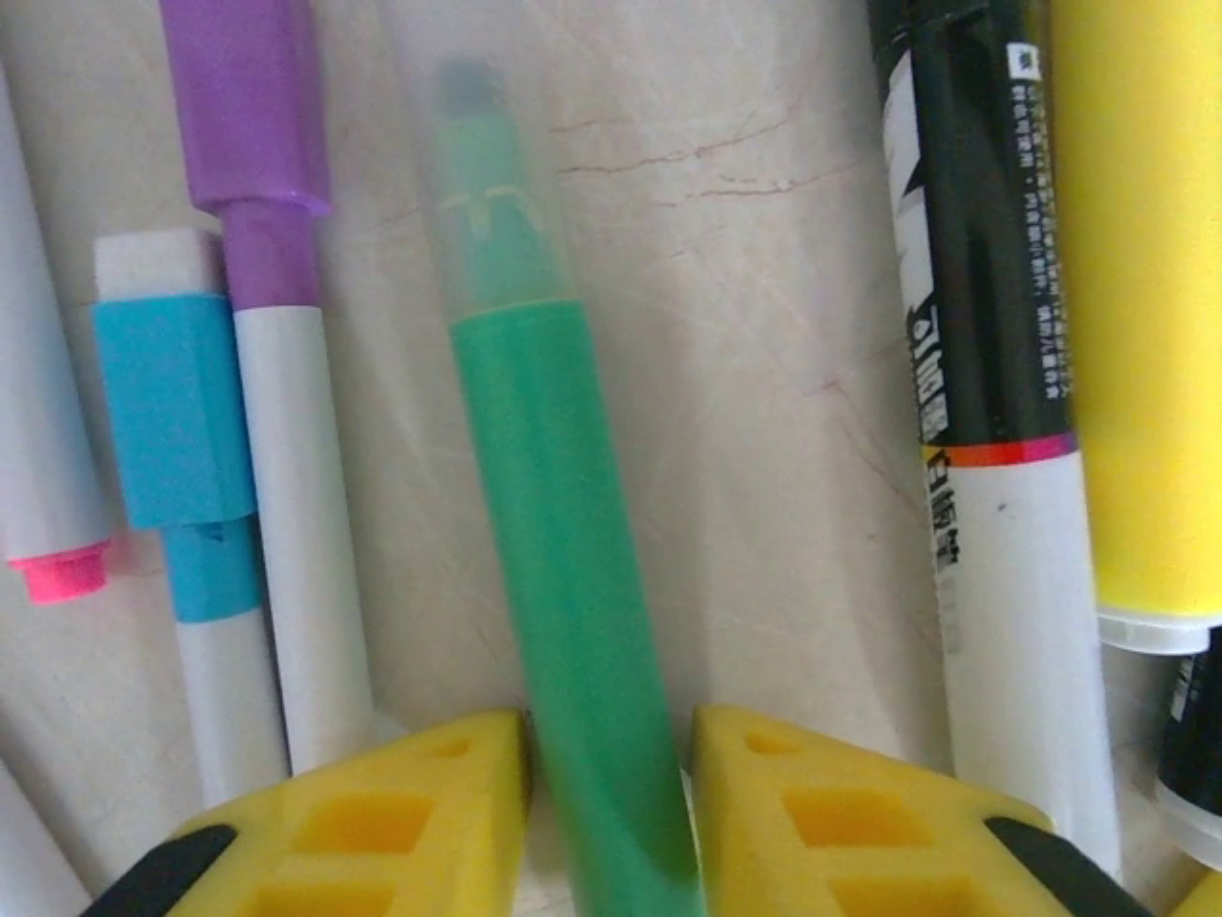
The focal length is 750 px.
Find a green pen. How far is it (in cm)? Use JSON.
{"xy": [552, 575], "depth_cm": 7.7}
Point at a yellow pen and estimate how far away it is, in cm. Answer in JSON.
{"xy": [1142, 289], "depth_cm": 7.7}
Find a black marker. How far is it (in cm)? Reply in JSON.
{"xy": [974, 289], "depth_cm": 7.5}
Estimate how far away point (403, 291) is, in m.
0.087
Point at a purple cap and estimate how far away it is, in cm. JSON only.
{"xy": [245, 94], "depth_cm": 7.5}
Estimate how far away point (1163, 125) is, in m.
0.074
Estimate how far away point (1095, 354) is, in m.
0.080
